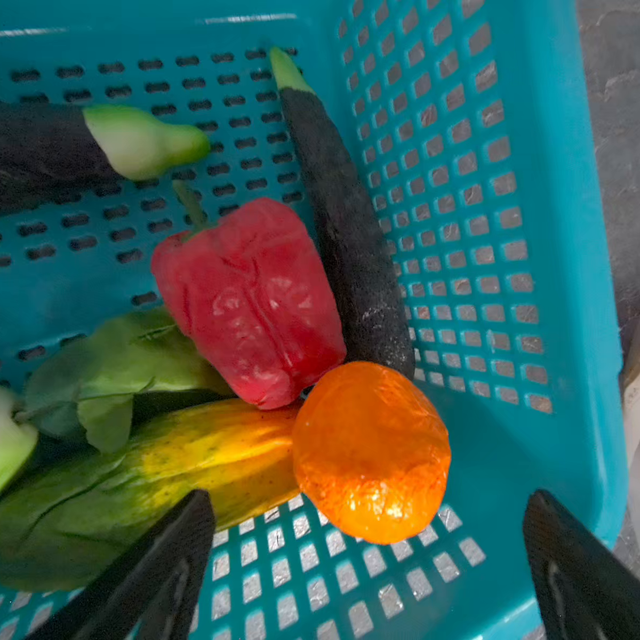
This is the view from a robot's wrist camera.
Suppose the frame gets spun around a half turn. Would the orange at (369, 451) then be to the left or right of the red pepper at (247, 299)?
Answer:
Left
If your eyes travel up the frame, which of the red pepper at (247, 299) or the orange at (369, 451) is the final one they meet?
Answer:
The red pepper
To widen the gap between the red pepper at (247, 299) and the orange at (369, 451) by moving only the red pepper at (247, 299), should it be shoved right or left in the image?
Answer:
Left
